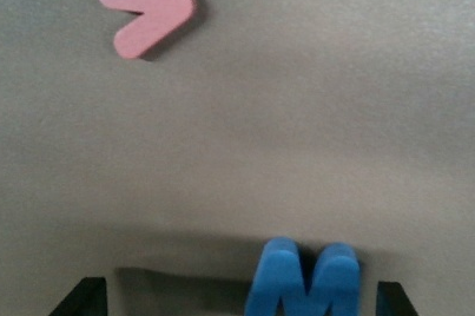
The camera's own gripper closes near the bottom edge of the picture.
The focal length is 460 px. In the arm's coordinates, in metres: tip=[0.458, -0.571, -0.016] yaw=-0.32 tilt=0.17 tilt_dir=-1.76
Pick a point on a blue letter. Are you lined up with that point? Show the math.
Blue letter: at (279, 282)
Going straight down, the gripper lands at: (242, 304)
Offset right in the image ≈ 0.013 m
Offset up in the image ≈ 0.018 m
Image right, in the arm's axes = (cos(yaw), sin(yaw)) = (cos(-0.32), sin(-0.32)) = (0.949, -0.315)
Image up, in the arm's axes = (-sin(yaw), cos(yaw)) = (0.315, 0.949)
Move = offset right * image right + offset up * image up = 0.013 * (0.949, -0.315) + 0.018 * (0.315, 0.949) = (0.018, 0.013) m
Goal = tip + move = (0.458, -0.571) + (0.018, 0.013) = (0.476, -0.558) m
Distance to move = sqrt(0.018^2 + 0.013^2) = 0.022 m
Lined up (within 0.02 m)? 0.022 >= 0.02, so no
